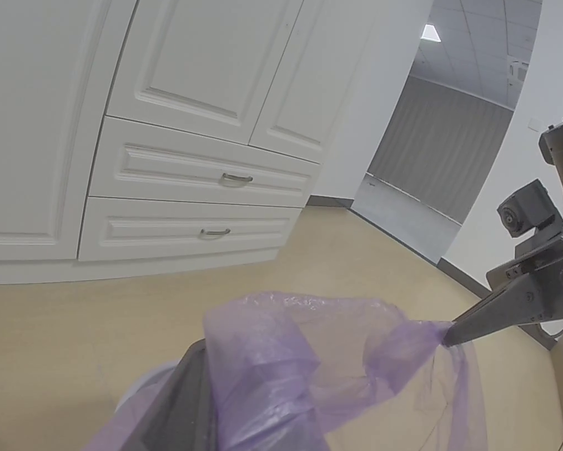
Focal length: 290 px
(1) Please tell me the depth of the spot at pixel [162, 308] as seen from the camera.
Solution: Roughly 71.0 cm.
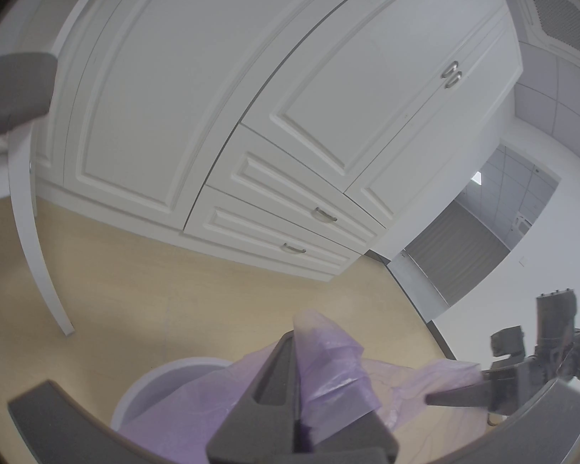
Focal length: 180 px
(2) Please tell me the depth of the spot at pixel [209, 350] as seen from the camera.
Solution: Roughly 39.7 cm.
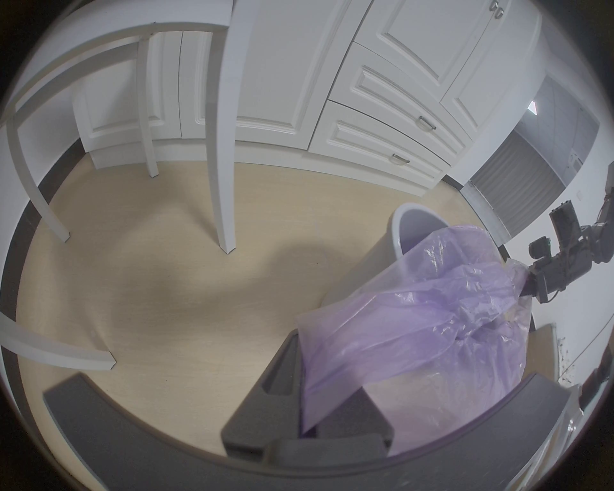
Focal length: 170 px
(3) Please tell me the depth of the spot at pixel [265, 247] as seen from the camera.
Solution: Roughly 36.7 cm.
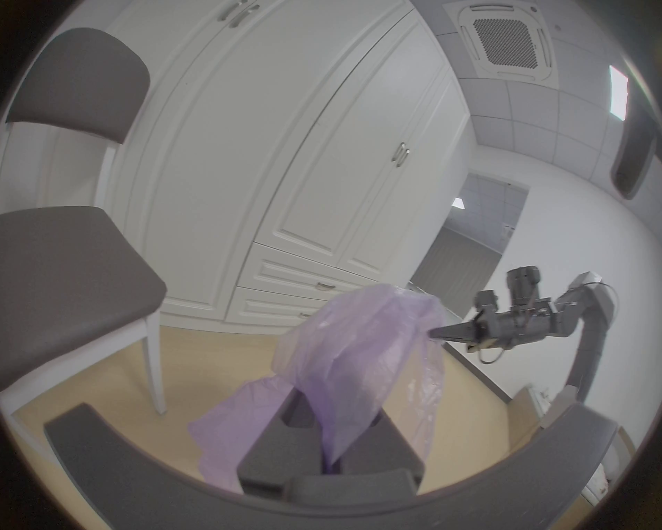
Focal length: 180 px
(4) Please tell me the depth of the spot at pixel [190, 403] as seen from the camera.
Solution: Roughly 36.0 cm.
